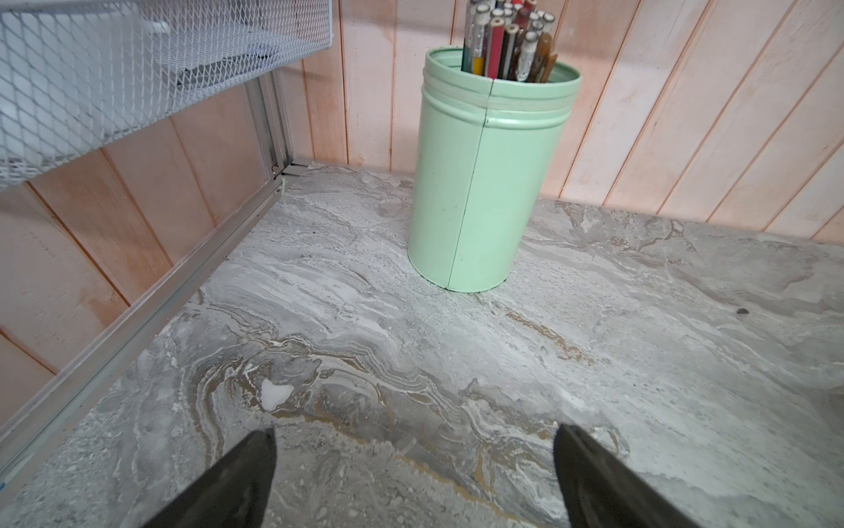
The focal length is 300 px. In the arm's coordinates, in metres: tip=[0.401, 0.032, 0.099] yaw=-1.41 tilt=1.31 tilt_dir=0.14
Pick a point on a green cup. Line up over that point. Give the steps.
Green cup: pixel (484, 182)
Spot straight below the gripper: (402, 507)
Gap right in the image ≈ 0.046 m
Gap up in the image ≈ 0.142 m
Image right, in the arm's axes = (cos(yaw), sin(yaw)) = (cos(-1.41), sin(-1.41)) = (0.160, -0.987)
Image up, in the arm's axes = (-sin(yaw), cos(yaw)) = (0.987, 0.160)
Move = gap right · image right + gap up · image up = 0.046 · (0.160, -0.987) + 0.142 · (0.987, 0.160) = (0.148, -0.023) m
New position = tip + move = (0.401, 0.032) + (0.148, -0.023) = (0.549, 0.009) m
Length of the move = √(0.148² + (-0.023)²) = 0.150 m
Lined up to begin with (within 0.02 m)? 0.150 ≥ 0.02, so no
